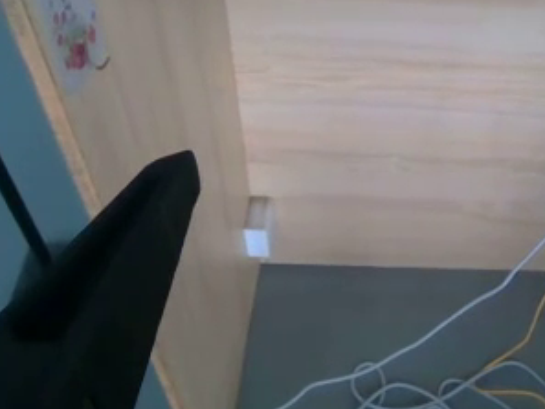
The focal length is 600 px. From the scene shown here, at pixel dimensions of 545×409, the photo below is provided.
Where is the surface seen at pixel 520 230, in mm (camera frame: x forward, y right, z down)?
(1154, 483, 52)

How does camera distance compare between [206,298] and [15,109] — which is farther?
[15,109]

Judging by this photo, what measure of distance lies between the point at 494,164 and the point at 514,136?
70 mm

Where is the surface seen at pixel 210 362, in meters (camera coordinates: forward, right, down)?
(0.900, -0.080, 0.219)

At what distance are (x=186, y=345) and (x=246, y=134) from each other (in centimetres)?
41.0

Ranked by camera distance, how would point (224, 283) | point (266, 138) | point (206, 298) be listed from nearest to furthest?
point (206, 298) → point (224, 283) → point (266, 138)

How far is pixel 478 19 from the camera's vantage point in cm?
84.4

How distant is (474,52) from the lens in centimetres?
88.3

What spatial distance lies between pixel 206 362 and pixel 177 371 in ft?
0.463

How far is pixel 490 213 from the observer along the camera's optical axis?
1132 mm

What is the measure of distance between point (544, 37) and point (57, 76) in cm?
70.1

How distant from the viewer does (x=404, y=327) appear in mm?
1189

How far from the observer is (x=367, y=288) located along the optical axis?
1.248m

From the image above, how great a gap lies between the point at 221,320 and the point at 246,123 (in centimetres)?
31.4

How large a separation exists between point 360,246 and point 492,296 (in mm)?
285

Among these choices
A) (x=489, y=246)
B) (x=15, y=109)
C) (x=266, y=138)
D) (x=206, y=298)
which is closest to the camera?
(x=206, y=298)

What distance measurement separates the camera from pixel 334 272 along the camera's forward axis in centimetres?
128.1

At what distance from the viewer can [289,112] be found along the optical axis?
1.011m

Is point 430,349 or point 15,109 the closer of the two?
point 430,349

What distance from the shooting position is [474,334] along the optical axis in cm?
115.9

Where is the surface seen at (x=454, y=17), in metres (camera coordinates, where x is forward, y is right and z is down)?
(0.847, 0.257, -0.264)

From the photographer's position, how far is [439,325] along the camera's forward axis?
1.179 m
